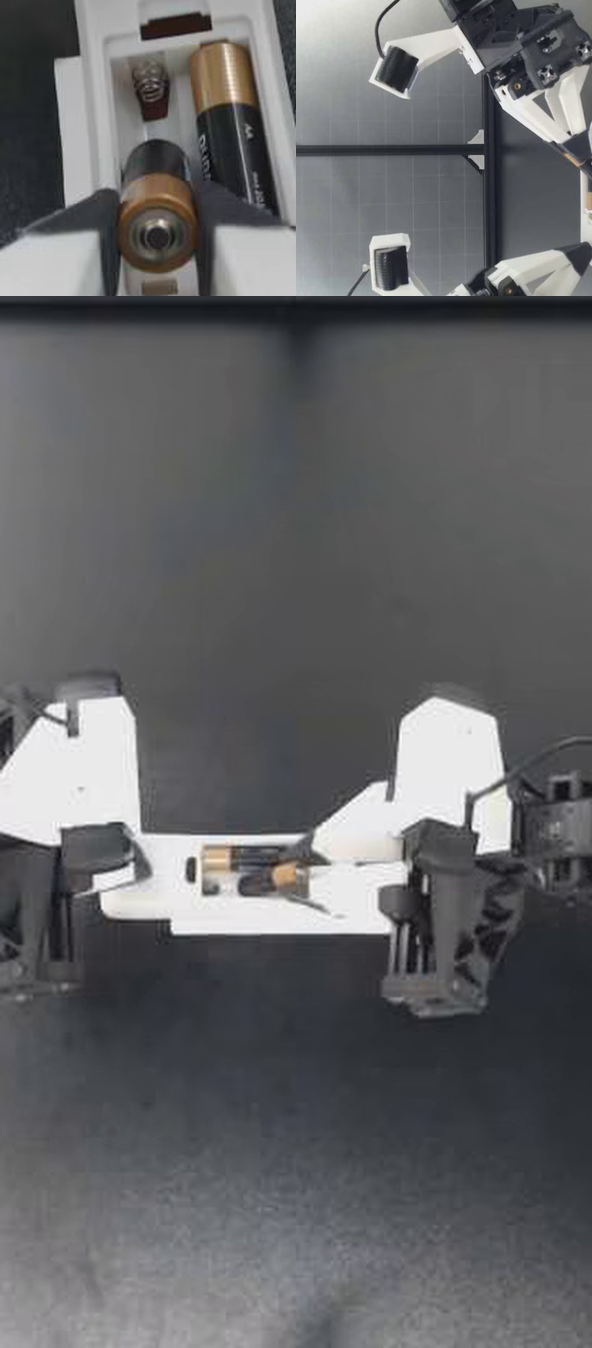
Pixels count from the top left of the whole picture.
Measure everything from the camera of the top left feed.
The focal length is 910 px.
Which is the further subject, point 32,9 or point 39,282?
point 32,9

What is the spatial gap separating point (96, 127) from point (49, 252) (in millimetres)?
100

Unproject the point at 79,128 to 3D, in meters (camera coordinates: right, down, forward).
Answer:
(-0.016, -0.005, 0.218)

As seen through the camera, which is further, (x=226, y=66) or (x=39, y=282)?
(x=226, y=66)

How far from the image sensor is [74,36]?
23.4 centimetres

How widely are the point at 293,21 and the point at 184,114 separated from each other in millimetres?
44

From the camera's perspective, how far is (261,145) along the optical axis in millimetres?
188

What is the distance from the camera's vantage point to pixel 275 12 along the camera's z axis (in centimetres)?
23.1

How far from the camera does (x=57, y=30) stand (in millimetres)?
235

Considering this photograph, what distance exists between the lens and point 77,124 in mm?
219

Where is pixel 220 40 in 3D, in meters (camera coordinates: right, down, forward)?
(0.016, -0.023, 0.201)

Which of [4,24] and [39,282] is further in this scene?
[4,24]

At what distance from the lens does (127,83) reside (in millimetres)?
205

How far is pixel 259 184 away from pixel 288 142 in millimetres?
10

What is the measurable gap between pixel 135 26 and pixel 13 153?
44mm

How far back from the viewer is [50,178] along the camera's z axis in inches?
8.44

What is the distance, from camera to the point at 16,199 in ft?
0.70
